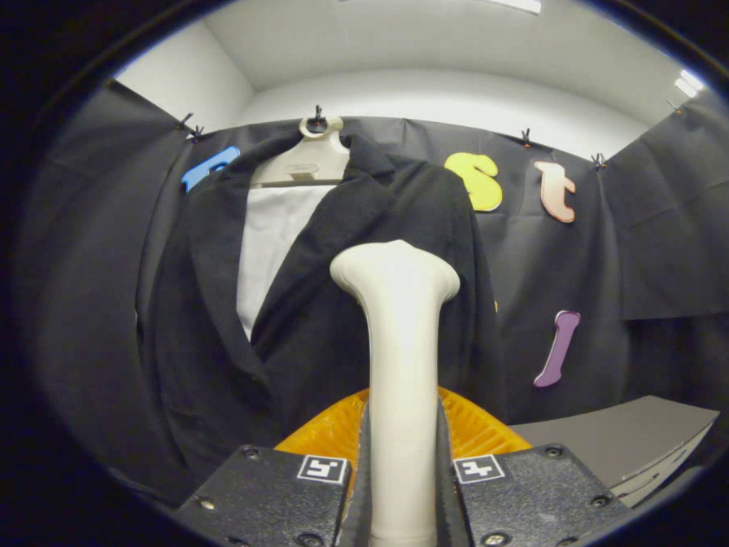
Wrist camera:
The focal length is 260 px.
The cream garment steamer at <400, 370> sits 0.116 metres from the camera.
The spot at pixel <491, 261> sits 0.679 metres from the camera.
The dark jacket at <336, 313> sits 0.225 metres from the camera.
